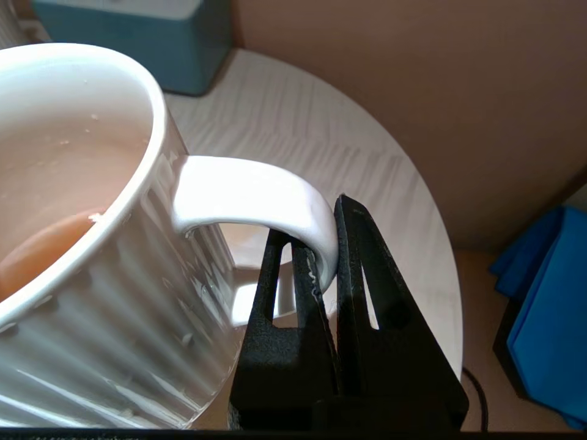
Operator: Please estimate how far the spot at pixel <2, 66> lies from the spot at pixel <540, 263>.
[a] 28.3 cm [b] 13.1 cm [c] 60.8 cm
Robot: [c] 60.8 cm
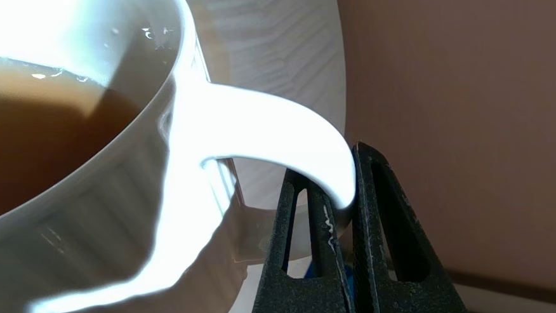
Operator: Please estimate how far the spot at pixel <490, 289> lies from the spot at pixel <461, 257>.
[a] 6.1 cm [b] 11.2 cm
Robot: [a] 6.1 cm
